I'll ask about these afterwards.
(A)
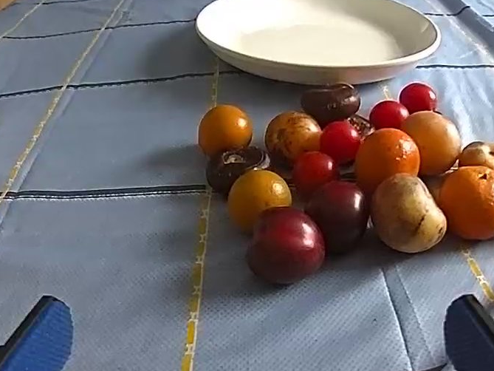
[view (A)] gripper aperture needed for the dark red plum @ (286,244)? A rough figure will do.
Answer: Approximately 0.04 m
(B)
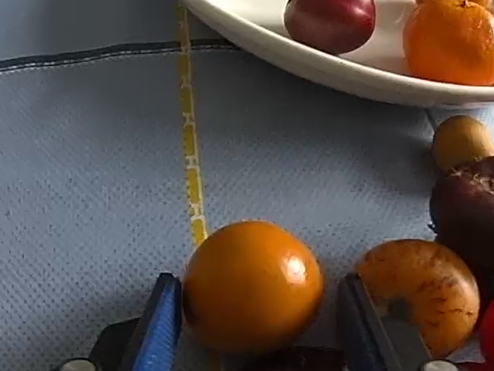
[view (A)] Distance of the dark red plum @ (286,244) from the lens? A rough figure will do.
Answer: Approximately 0.22 m
